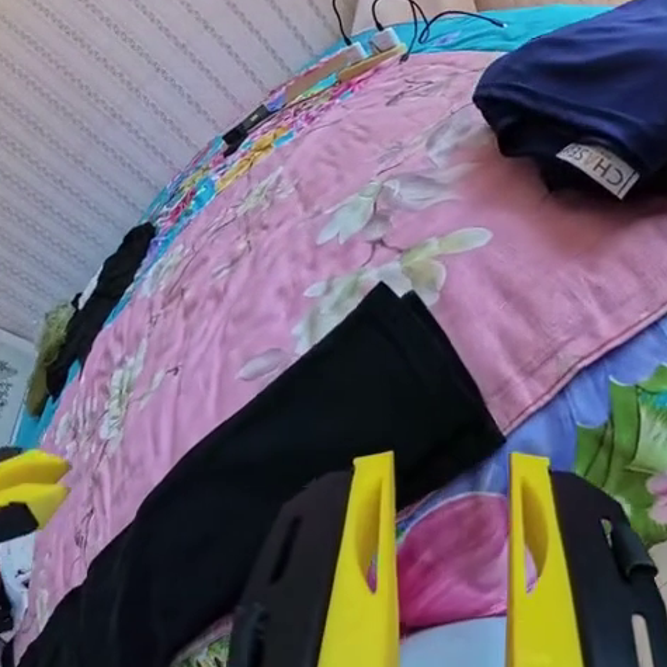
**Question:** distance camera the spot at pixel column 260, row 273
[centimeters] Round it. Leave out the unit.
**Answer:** 40

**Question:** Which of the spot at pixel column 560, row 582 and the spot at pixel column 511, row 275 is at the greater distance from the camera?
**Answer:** spot at pixel column 511, row 275

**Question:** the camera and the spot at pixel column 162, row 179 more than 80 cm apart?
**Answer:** Yes

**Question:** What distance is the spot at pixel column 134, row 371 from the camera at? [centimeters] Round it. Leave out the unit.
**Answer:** 54

